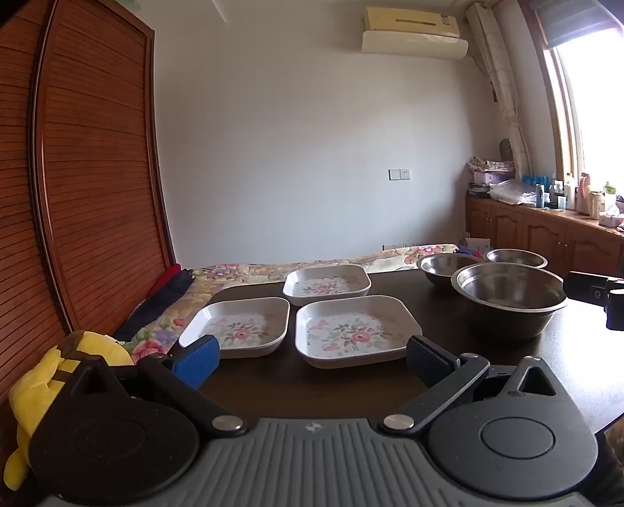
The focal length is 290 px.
1. What's the length of the vector from the slatted reddish wooden wardrobe at (78,176) to the dark brown table at (351,386) (metres)? Use a full sentence.
The slatted reddish wooden wardrobe at (78,176) and the dark brown table at (351,386) are 1.01 m apart.
2. What's the length of the vector from point (265,357) to point (333,495) (metres)? Tell me briefly.
Point (265,357) and point (333,495) are 0.32 m apart.
3. What's the length of the vector from point (366,169) to point (322,105) (metres)? Tell me briefly.
Point (366,169) and point (322,105) are 0.63 m apart.
4. What's the length of the vector from point (427,192) to point (415,102) (metres)? Tell me briefly.
Point (427,192) and point (415,102) are 0.78 m apart.
5. Report the depth value at the slatted reddish wooden wardrobe at (78,176). Measure in metres. Use a full sentence.
Judging by eye, the slatted reddish wooden wardrobe at (78,176) is 0.68 m from the camera.
6. Need to know the nearer one: point (415,102) or the dark brown table at (351,386). Use a full sentence.
Of the two, point (415,102) and the dark brown table at (351,386), the one nearest the camera is the dark brown table at (351,386).
